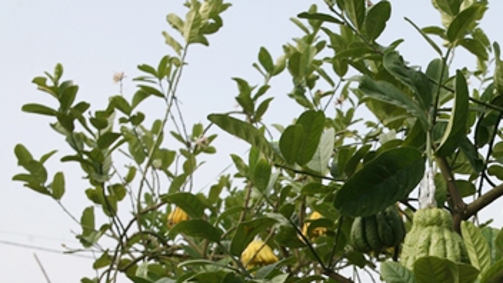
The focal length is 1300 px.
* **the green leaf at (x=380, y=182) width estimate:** 6 cm
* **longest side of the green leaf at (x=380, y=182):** 13 cm
